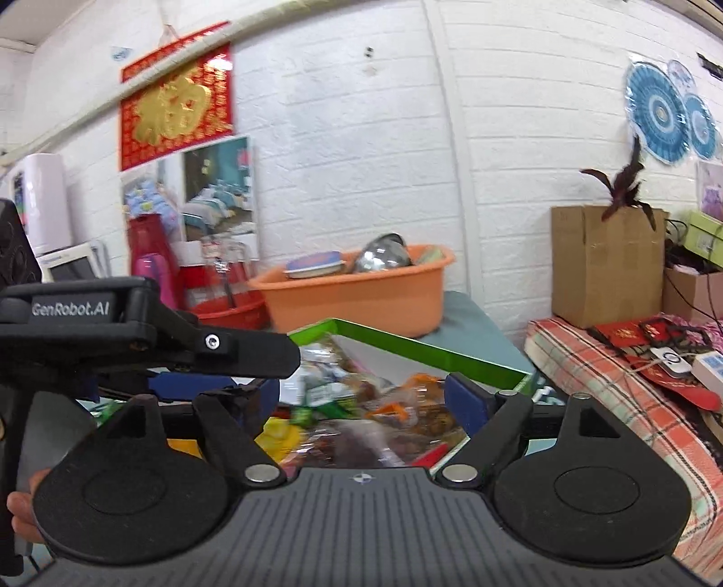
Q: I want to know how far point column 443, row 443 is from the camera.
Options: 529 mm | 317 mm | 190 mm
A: 190 mm
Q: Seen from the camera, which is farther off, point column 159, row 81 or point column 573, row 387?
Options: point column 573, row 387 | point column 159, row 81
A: point column 159, row 81
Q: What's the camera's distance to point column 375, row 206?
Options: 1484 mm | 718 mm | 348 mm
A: 718 mm
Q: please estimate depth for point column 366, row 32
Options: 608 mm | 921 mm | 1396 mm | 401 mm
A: 608 mm
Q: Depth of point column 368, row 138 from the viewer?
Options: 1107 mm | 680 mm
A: 680 mm
